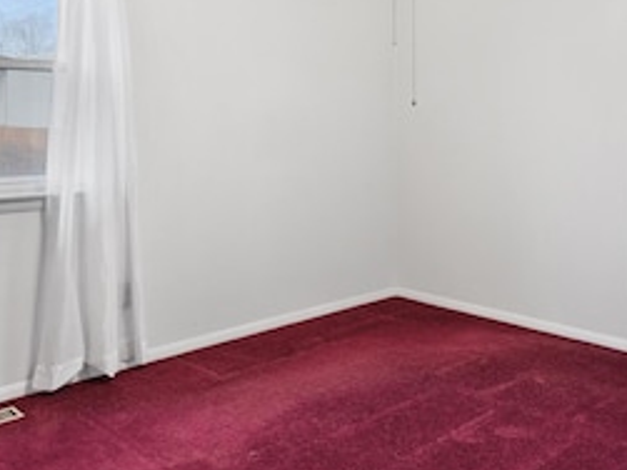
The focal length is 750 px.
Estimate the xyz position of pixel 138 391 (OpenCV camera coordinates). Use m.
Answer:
(-0.76, 0.67, 3.61)

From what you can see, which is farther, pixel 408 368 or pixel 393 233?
pixel 393 233

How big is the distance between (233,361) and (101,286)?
788mm

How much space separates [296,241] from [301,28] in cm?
128

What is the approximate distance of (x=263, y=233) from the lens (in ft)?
14.6

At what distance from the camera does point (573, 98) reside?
13.2ft

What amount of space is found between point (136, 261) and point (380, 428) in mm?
1415

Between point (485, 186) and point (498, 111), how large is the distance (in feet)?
1.55

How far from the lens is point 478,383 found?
3565mm

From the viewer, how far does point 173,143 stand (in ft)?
13.1

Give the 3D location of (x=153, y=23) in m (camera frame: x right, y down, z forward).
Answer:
(-0.81, -1.08, 3.80)

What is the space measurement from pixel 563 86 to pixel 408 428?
2106 millimetres

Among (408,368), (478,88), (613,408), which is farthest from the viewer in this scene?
(478,88)

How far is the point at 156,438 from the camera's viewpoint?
3112 mm

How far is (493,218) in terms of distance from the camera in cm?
457

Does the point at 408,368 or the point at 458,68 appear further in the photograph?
the point at 458,68

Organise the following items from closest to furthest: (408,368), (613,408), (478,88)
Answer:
(613,408) → (408,368) → (478,88)

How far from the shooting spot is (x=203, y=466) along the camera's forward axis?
2.88 m

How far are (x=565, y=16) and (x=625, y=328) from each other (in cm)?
171

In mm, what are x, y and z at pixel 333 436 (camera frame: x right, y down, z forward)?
(91, 755, 3074)

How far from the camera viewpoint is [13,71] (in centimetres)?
348

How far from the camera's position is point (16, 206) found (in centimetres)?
350

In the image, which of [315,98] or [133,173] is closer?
[133,173]
